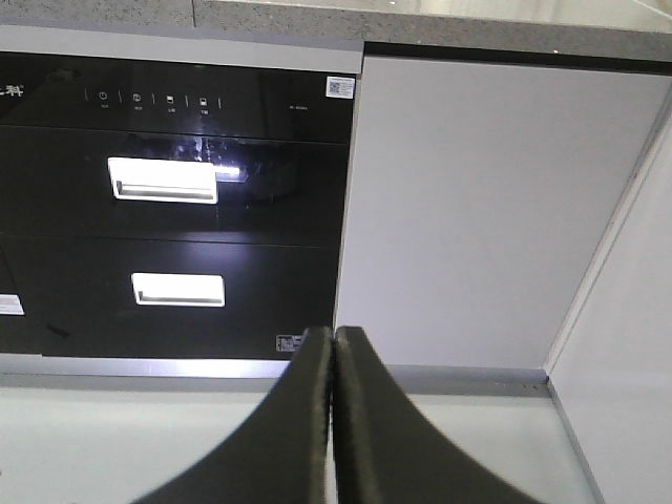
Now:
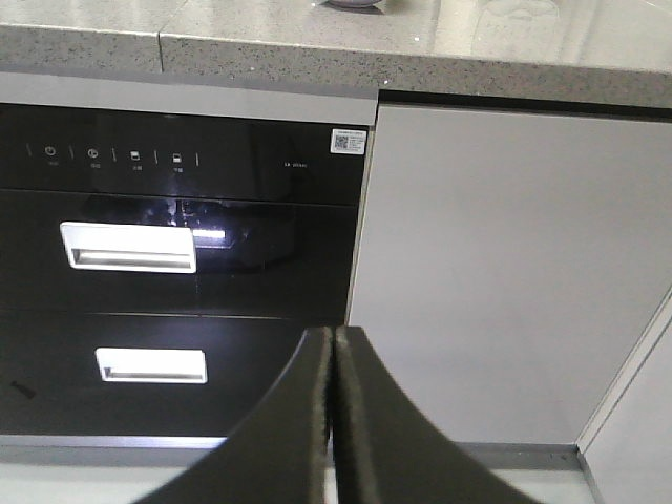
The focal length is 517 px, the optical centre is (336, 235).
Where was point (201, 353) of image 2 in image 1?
[220, 278]
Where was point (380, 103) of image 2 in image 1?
[365, 54]
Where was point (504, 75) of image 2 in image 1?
[461, 29]
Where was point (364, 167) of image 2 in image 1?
[353, 110]
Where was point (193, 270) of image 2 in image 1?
[215, 201]
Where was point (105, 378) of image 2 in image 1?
[139, 301]
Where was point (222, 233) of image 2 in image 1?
[237, 169]
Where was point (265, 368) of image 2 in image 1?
[273, 293]
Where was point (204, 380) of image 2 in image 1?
[222, 304]
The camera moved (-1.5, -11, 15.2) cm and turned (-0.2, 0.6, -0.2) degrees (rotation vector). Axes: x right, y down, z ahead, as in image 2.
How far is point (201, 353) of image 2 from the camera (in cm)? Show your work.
In image 1: (220, 278)
Lens distortion: small
With the camera's turn undone = (220, 278) rotated by (0.2, -0.6, 0.2) degrees = (214, 276)
Shift in y = 276 - 353 = -77 px
Pixels from centre = 276 - 235 = 41 px
Depth = (focal length * move down - pixels from centre * move ahead) / shift = (517 * (-11) - 41 * 15.2) / (-77) = (-5687 - 623.2) / (-77) = -6310.2 / (-77) = 82.0 cm
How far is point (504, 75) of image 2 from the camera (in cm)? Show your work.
In image 1: (461, 29)
Lens distortion: small
With the camera's turn undone = (461, 29) rotated by (0.2, -0.6, 0.2) degrees = (456, 28)
Shift in x = 456 - 504 = -48 px
Pixels from centre = 456 - 336 = 120 px
Depth = (focal length * move right - pixels from centre * move ahead) / shift = (517 * (-1.5) - 120 * 15.2) / (-48) = (-775.5 - 1824) / (-48) = -2599.5 / (-48) = 54.2 cm
